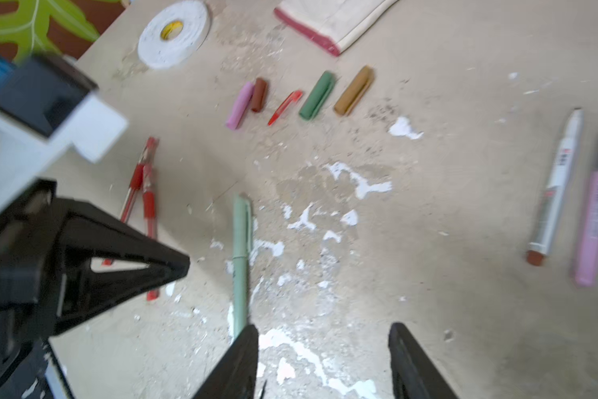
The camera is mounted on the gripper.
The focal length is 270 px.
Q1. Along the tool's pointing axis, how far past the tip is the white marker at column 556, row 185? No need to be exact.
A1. 12 centimetres.

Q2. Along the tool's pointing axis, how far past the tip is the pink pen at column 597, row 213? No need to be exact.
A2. 10 centimetres.

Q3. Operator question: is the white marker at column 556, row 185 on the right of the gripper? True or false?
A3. True.

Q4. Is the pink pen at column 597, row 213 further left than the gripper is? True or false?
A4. False.

